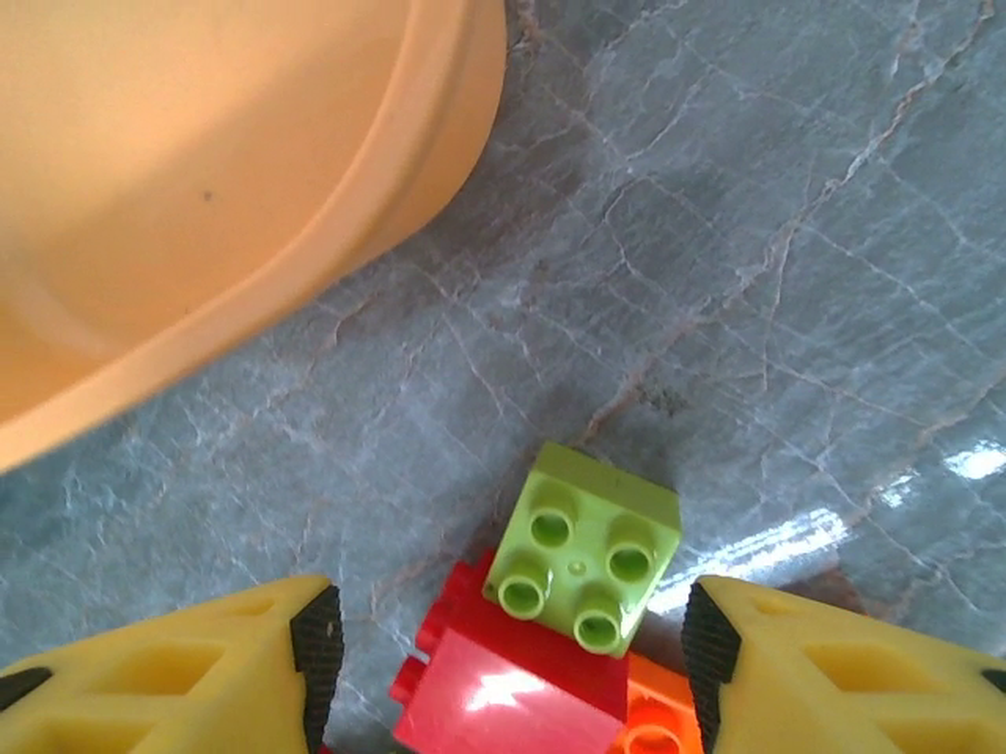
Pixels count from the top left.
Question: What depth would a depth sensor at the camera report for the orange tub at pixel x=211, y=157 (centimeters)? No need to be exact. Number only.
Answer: 14

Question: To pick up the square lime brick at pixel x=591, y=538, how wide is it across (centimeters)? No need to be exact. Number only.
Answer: 3

